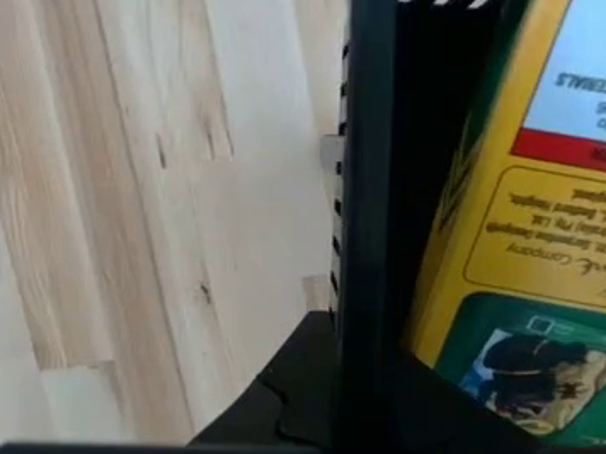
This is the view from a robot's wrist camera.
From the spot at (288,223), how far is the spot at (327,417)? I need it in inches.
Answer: roughly 9.2 in
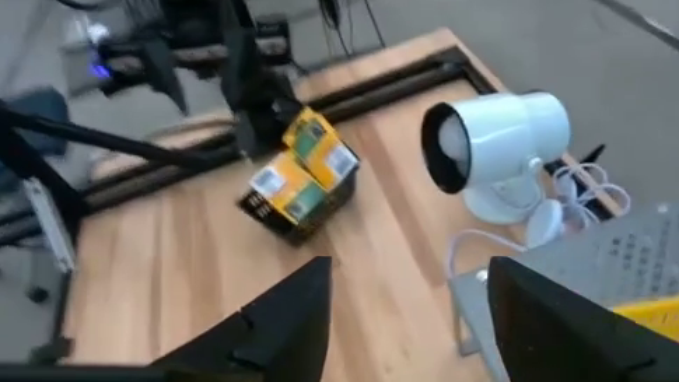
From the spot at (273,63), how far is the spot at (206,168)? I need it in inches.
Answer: roughly 14.5 in
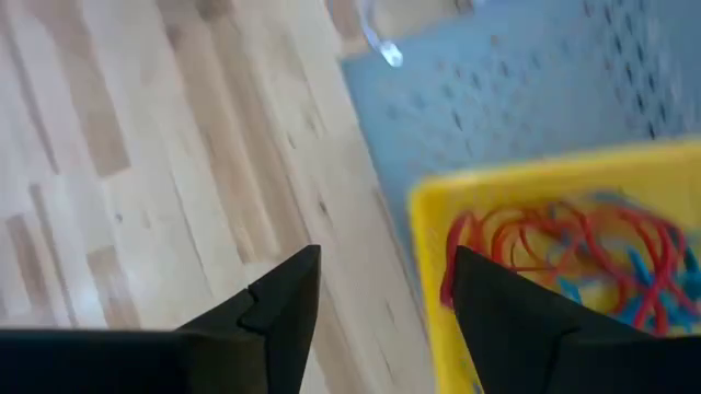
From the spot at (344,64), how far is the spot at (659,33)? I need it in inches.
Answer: roughly 6.4 in
